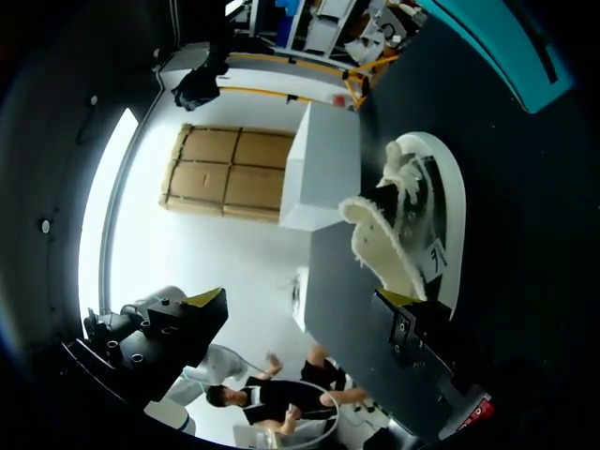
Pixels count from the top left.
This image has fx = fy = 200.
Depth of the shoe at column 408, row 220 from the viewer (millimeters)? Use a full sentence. The depth of the shoe at column 408, row 220 is 160 mm.
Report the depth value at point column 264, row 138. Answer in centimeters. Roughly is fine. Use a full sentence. Relative to the camera, point column 264, row 138 sits at a depth of 163 cm.
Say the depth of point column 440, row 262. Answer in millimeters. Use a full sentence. The range from the camera to point column 440, row 262 is 156 mm.
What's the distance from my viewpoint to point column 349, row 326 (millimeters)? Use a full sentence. Point column 349, row 326 sits 389 mm from the camera.
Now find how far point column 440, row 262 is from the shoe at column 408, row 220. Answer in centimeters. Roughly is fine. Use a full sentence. The distance from the shoe at column 408, row 220 to point column 440, row 262 is 6 cm.
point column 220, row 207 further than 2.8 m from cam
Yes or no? no
